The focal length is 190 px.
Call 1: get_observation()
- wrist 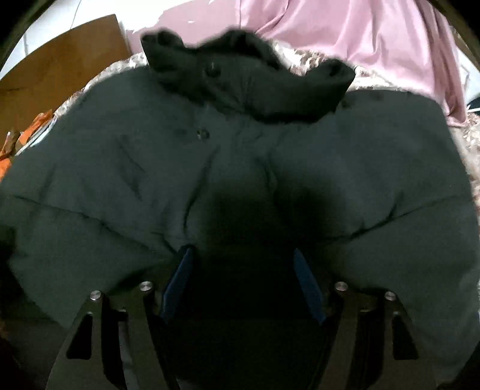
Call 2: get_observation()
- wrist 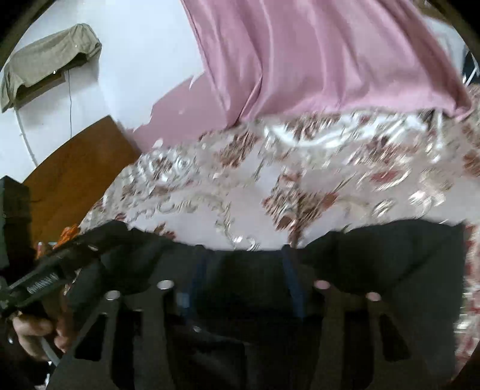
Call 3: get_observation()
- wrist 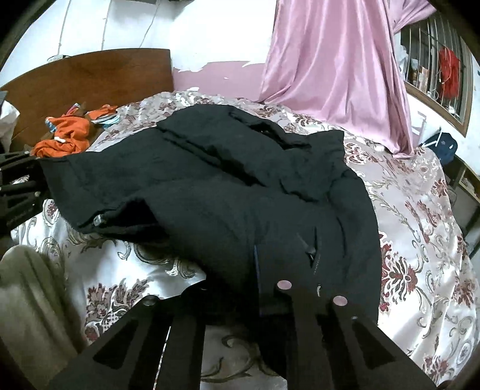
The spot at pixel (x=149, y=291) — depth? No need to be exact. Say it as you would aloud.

one hundred eighty-seven millimetres

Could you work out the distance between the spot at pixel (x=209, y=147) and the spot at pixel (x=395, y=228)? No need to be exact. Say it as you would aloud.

three hundred seventy-three millimetres

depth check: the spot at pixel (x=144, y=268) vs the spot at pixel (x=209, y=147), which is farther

the spot at pixel (x=209, y=147)

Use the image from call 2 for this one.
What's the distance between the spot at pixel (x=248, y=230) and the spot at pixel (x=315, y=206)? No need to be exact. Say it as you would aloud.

one hundred four millimetres

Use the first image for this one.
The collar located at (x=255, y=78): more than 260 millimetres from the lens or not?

no

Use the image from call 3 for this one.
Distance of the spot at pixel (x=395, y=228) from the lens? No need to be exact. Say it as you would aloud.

two hundred twenty-five millimetres

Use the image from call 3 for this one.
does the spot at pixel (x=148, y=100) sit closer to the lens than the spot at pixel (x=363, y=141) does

no

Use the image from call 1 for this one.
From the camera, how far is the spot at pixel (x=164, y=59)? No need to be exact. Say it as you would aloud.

one hundred thirty-seven millimetres

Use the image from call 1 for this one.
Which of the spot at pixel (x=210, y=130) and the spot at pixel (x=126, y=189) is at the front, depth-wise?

the spot at pixel (x=126, y=189)

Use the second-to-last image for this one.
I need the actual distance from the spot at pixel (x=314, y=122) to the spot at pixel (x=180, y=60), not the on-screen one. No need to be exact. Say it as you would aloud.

seven hundred fifty-one millimetres

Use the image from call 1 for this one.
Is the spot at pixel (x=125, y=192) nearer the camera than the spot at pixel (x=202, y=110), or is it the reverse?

the spot at pixel (x=125, y=192)

